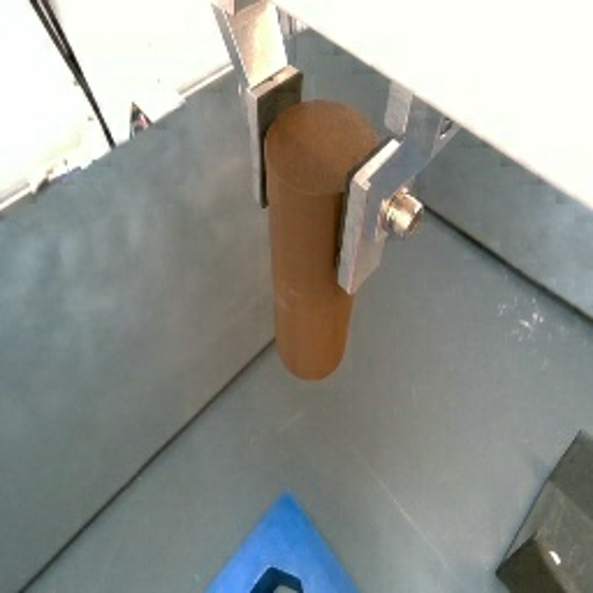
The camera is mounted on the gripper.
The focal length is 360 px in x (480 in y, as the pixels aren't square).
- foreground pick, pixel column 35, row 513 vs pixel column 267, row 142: Pixel column 267, row 142.
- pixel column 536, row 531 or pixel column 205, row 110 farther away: Pixel column 205, row 110.
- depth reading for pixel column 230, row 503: 32.5cm.
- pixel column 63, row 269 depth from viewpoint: 31.9cm.
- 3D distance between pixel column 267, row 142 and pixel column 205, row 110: 26.3cm.
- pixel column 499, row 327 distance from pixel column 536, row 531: 15.6cm.
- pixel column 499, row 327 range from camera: 38.4cm.
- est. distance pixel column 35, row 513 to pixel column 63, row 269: 16.0cm.
